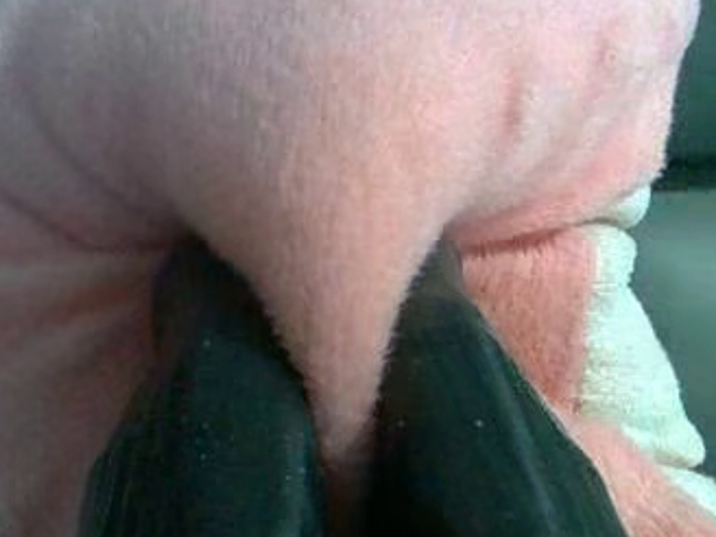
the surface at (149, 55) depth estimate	78 mm
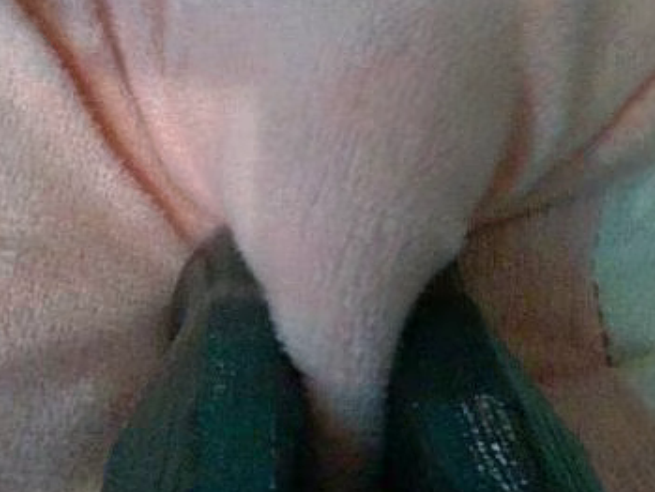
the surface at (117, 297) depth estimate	88 mm
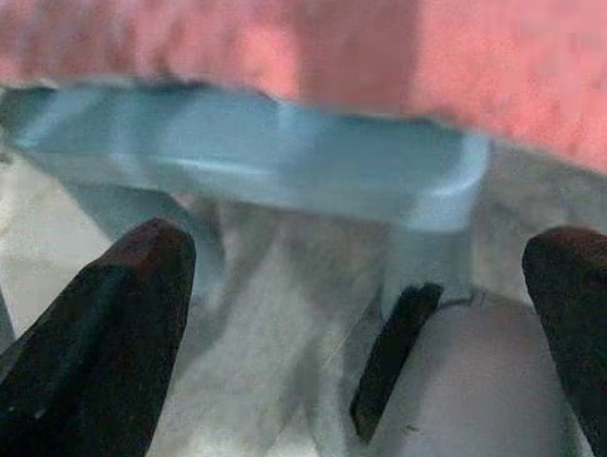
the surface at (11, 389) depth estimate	59 mm
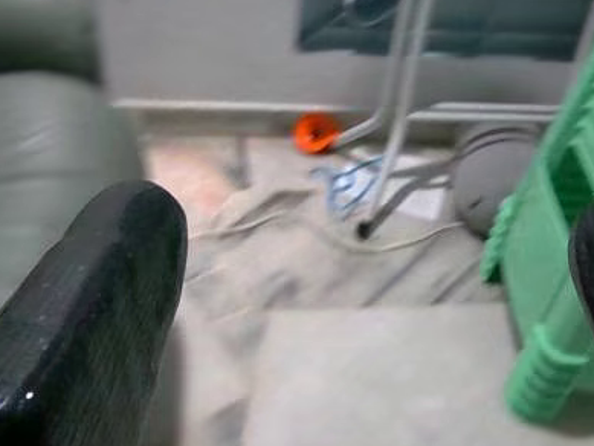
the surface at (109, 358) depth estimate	72 mm
